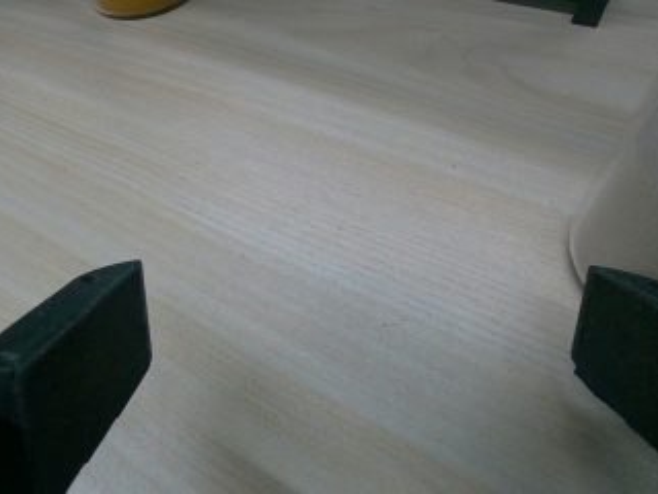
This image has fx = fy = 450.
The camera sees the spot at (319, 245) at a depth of 133 millimeters.
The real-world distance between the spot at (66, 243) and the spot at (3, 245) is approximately 23 millimeters.
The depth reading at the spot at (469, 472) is 96 millimeters.
